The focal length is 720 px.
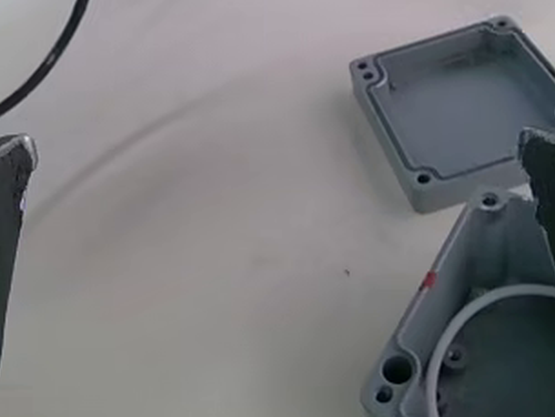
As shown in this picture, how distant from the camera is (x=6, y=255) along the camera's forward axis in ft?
0.295

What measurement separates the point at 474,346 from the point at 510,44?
0.139 metres

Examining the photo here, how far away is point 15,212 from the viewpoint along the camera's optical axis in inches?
3.74

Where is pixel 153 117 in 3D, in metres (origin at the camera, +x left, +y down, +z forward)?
(0.059, -0.044, 0.338)

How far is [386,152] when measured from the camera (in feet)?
0.941

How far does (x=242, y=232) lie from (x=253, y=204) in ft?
0.046

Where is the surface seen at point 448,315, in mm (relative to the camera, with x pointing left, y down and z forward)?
(-48, 29, 208)

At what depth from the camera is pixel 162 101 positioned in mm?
345

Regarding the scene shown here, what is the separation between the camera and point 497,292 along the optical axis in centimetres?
21.2

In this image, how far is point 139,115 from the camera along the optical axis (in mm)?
341

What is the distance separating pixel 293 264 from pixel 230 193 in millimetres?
47

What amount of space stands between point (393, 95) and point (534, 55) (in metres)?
0.057

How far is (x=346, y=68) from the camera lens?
13.11 inches

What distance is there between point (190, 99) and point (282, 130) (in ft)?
0.177

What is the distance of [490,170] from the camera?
259mm

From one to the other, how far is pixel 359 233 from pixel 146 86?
143 mm

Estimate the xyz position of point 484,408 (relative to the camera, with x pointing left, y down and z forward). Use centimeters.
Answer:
(-5.7, 5.4, 20.8)

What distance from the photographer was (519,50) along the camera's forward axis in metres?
0.290
